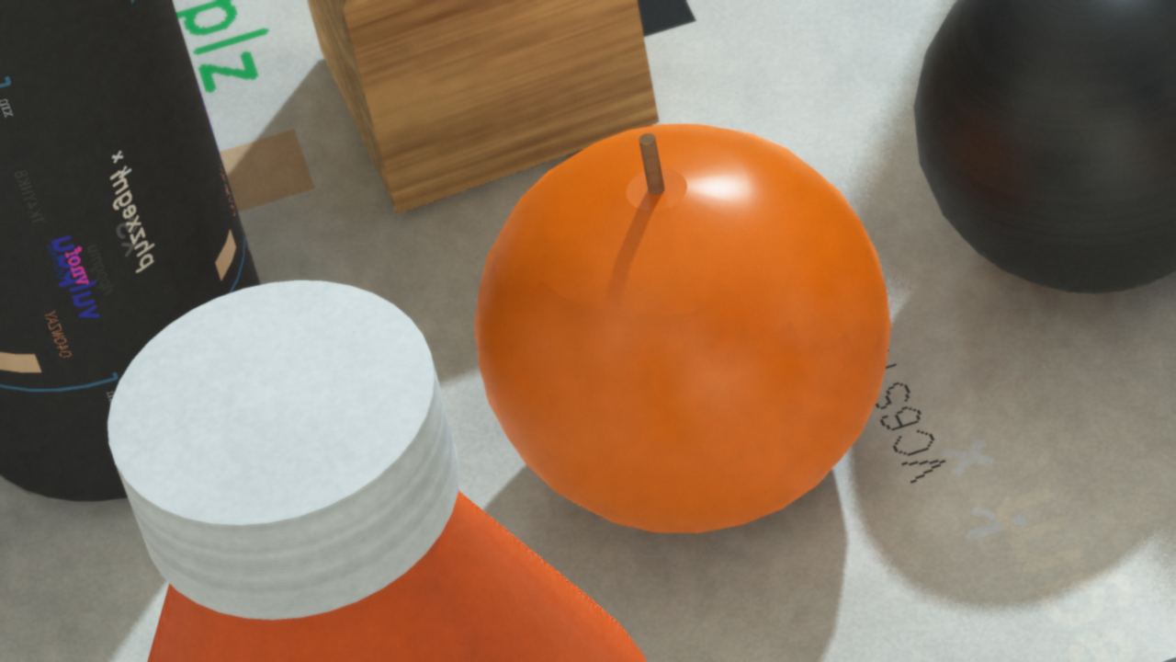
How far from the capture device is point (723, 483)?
49.3 cm

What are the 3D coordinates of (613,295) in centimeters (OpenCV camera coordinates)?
(0.4, -0.5, 48.6)

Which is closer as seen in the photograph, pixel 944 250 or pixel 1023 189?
pixel 1023 189

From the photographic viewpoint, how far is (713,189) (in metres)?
0.493

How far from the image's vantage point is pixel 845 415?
498 mm

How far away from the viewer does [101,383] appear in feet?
1.713

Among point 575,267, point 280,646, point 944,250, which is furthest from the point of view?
point 944,250

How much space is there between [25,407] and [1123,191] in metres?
0.175

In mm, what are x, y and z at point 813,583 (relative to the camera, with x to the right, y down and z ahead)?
(35, 39, 513)

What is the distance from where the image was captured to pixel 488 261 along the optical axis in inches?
20.13

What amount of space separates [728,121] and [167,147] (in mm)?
123

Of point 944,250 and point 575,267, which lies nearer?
point 575,267

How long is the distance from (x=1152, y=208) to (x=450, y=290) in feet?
0.411

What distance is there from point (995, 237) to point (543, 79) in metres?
0.093

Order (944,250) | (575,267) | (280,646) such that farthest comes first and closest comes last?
1. (944,250)
2. (575,267)
3. (280,646)

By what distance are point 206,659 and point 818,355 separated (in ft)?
0.634

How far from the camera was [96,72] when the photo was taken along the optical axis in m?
0.486

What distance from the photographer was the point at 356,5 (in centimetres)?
55.1

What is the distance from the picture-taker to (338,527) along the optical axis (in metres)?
0.293

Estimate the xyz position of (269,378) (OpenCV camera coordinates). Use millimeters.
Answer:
(-29, 4, 302)

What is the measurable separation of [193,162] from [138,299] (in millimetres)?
23

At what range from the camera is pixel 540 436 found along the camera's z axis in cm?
49.7

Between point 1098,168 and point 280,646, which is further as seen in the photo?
point 1098,168
